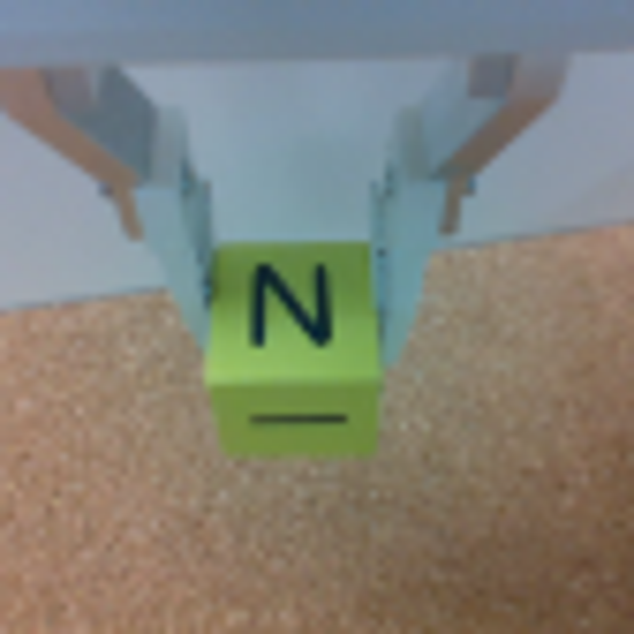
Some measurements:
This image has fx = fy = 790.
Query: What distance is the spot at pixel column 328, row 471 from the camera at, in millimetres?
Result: 387 millimetres or so.
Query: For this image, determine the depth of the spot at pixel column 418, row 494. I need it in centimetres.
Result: 38.0 centimetres, roughly.
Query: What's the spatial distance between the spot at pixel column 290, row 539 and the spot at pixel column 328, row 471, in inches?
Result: I get 1.5 inches.
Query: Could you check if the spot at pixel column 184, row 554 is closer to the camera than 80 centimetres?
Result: yep
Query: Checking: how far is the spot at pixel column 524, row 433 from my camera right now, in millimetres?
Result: I'd say 401 millimetres.
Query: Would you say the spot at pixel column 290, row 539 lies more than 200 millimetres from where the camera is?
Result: yep
